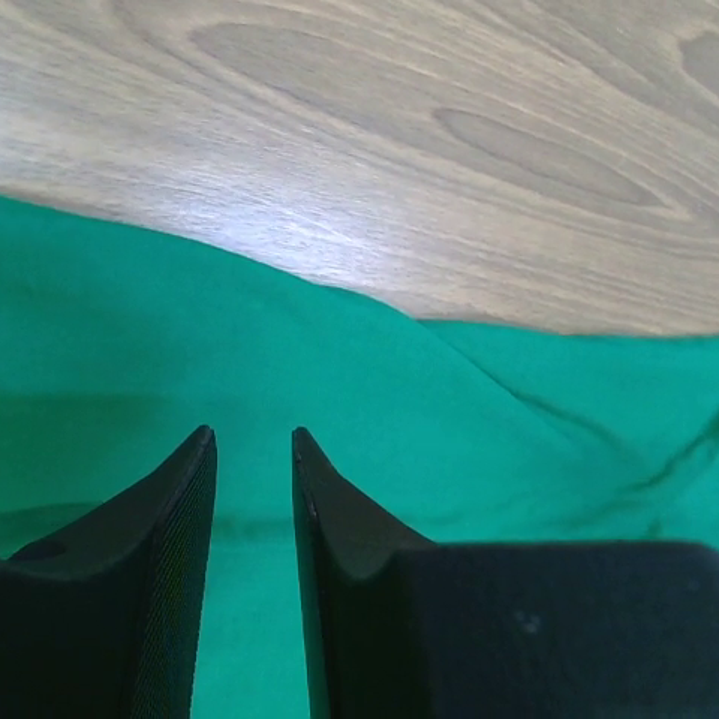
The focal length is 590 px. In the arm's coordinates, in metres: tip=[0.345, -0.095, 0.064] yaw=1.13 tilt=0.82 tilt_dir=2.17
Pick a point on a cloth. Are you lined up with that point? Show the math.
Cloth: at (3, 358)
Where the gripper would land if lowered vertically: (183, 399)
Error right in the picture ≈ -0.053 m
Error up in the picture ≈ 0.018 m
Picture right, in the arm's axes = (cos(yaw), sin(yaw)) = (cos(1.13), sin(1.13)) = (0.427, 0.904)
Picture up, in the arm's axes = (-sin(yaw), cos(yaw)) = (-0.904, 0.427)
Move = error right · picture right + error up · picture up = -0.053 · (0.427, 0.904) + 0.018 · (-0.904, 0.427) = (-0.039, -0.040) m
Target = tip + move = (0.345, -0.095) + (-0.039, -0.040) = (0.306, -0.135) m
Length of the move = √((-0.039)² + (-0.040)²) = 0.056 m
Lined up (within 0.02 m)? 0.056 ≥ 0.02, so no
